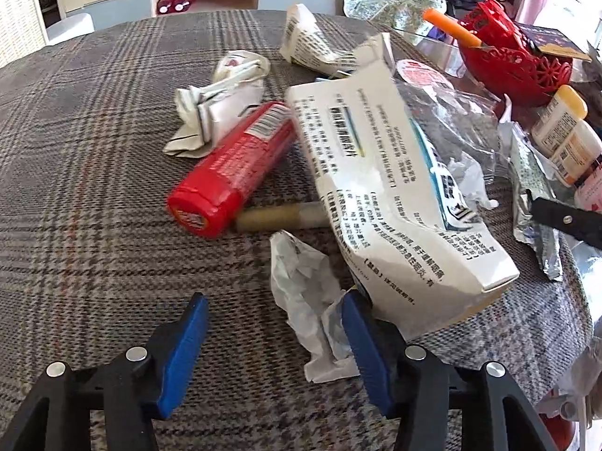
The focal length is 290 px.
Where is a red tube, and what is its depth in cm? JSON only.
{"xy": [215, 191], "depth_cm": 12.6}
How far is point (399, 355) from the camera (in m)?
0.074
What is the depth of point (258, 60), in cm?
15.4
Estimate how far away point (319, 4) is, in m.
1.095
